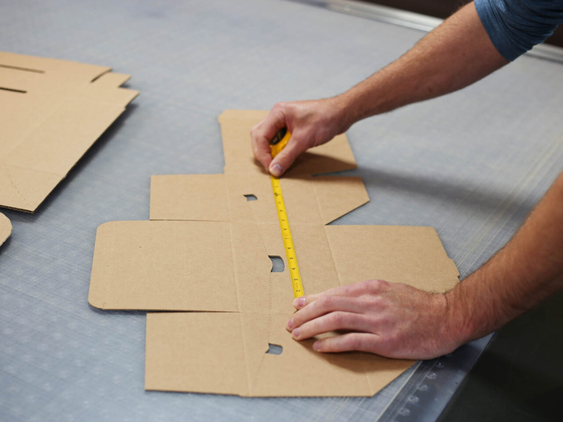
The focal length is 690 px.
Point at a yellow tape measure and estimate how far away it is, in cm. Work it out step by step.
Pixel: (283, 215)
Edge pixels: (278, 130), (294, 297)
Size in the image = √((294 − 278)² + (297 − 130)²) = 168 px
Physical size ≈ 19.4 cm
Depth = focal length × physical size ÷ size in the image = 690 × 19.4 ÷ 168 = 79.7 cm
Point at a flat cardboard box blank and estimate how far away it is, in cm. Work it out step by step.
Pixel: (242, 275)
Edge pixels: (91, 286), (450, 259)
Size in the image = √((450 − 91)² + (286 − 259)²) = 360 px
Physical size ≈ 38.3 cm
Depth = focal length × physical size ÷ size in the image = 690 × 38.3 ÷ 360 = 73.4 cm
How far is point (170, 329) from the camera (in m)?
0.67
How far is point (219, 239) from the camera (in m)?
0.77
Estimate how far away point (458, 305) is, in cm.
67.2
